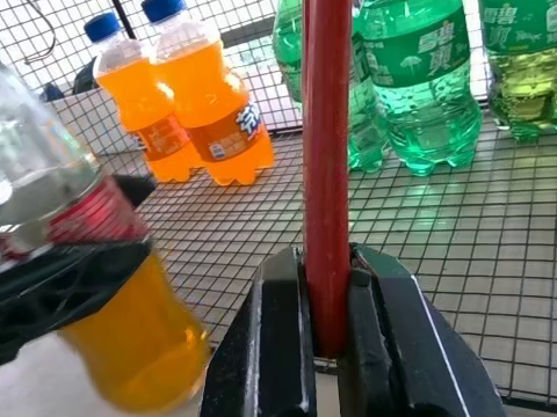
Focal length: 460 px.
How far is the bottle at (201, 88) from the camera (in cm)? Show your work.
Actual size ≈ 5.1 cm
Opposite edges: (176, 102), (232, 73)
Size in the image = √((232 - 176)² + (102 - 73)²) = 63 px
Distance = focal length · actual size / size in the image = 460 · 5.1 / 63 = 37.2 cm
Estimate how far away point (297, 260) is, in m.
0.085
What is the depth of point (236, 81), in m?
0.367
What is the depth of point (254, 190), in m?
0.388
